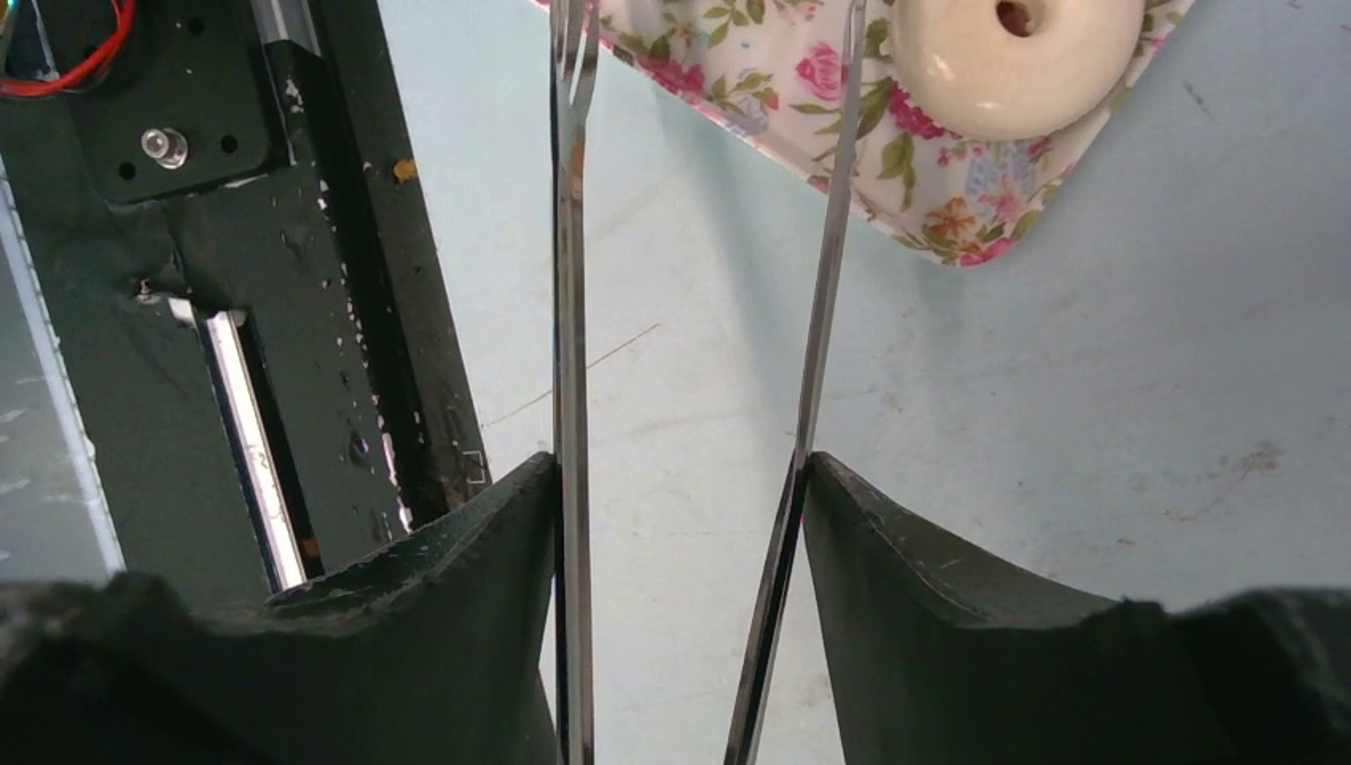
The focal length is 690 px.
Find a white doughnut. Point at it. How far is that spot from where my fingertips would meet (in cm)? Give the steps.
Where the fingertips would meet: at (677, 466), depth ~ 14.9 cm
White doughnut: at (1001, 86), depth ~ 19.2 cm
Forward = object depth - fingertip depth = 19.2 - 14.9 = 4.3 cm
Right of the fingertips ~ 9.1 cm
Down from the fingertips ~ -10.2 cm
Straight-line distance = sqrt(forward**2 + right**2 + down**2) = sqrt(4.3**2 + 9.1**2 + (-10.2)**2) = 14.3 cm
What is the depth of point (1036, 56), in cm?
19.0
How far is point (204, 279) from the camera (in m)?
0.252
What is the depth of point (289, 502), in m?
0.263
